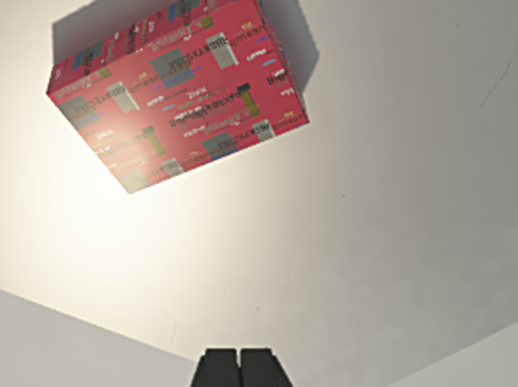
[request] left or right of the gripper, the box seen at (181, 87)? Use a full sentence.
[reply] The side of the gripper that the box seen at (181, 87) is on is the left.
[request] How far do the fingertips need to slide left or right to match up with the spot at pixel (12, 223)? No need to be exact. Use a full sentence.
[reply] The arm's lateral step to align the jaws with the spot at pixel (12, 223) is 5 inches to the left.
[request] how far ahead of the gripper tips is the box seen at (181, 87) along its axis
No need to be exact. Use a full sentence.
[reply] Measured along the approach axis, the fingertips are short of the box seen at (181, 87) by 8 inches.
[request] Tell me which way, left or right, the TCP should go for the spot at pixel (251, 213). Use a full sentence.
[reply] Relative to the end effector, the spot at pixel (251, 213) falls on the right.
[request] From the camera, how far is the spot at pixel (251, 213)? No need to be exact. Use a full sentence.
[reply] The distance from the camera to the spot at pixel (251, 213) is 16 inches.
